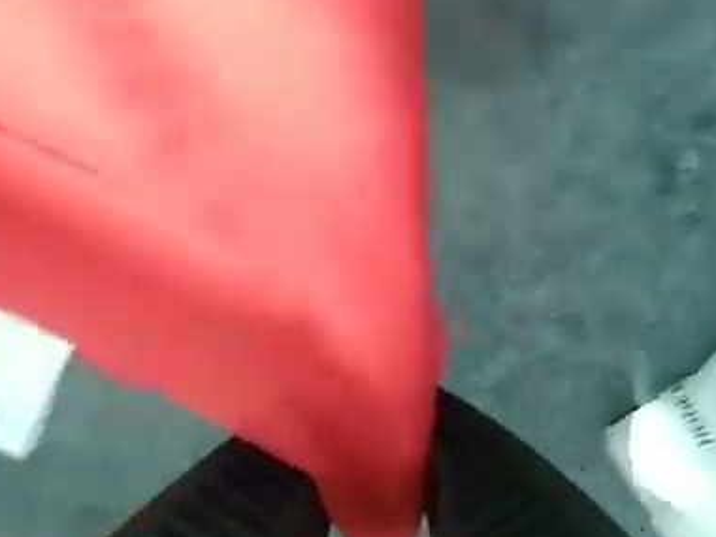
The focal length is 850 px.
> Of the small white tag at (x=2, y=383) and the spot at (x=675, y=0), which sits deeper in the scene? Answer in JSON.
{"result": "small white tag at (x=2, y=383)"}
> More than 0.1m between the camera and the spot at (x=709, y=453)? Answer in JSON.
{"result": true}
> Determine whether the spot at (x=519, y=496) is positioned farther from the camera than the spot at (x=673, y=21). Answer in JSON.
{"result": false}
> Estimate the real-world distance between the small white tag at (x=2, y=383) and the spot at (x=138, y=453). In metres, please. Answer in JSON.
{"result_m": 0.039}
